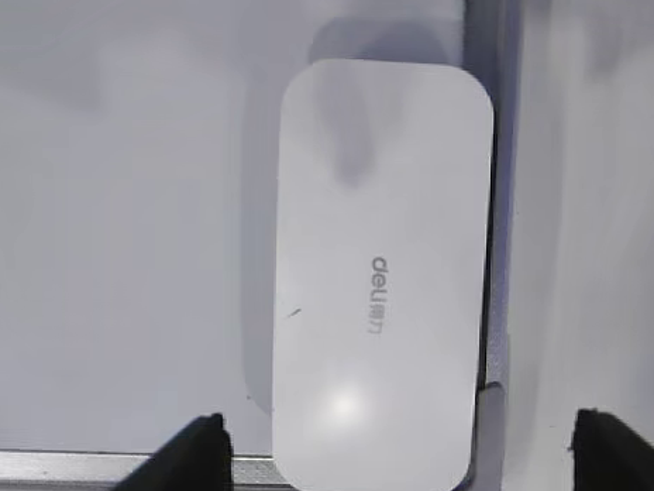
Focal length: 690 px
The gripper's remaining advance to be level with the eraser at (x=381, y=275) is 8.6cm.
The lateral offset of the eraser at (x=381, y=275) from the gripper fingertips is 0.4cm left.
